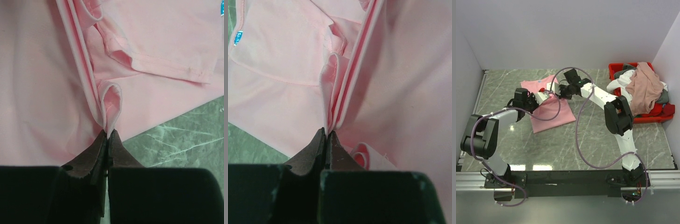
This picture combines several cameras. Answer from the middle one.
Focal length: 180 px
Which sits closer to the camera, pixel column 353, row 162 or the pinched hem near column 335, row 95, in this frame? pixel column 353, row 162
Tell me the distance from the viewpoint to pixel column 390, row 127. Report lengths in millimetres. approximately 177 mm
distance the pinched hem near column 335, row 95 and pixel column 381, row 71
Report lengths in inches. approximately 2.1 in
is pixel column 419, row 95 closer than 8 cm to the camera no
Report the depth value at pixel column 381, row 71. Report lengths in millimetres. approximately 174 mm
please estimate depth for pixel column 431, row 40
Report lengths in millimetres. approximately 161 mm
